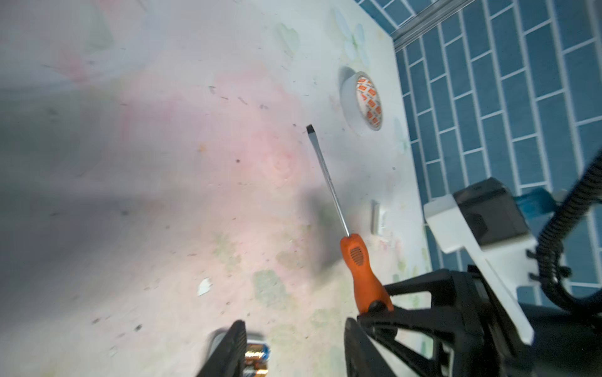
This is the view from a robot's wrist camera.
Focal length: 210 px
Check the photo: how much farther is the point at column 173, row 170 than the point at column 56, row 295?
My estimate is 0.047m.
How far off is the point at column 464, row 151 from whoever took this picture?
I'd say 0.511m.
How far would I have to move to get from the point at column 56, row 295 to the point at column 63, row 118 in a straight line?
0.096m or so.
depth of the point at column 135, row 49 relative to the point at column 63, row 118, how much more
Depth difference is 0.030m.
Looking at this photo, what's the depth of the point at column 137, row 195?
0.147m.
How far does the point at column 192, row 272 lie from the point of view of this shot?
Its depth is about 0.164m.
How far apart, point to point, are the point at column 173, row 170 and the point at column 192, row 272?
Around 0.075m.
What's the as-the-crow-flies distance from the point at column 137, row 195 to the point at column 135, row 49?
Roughly 0.103m.
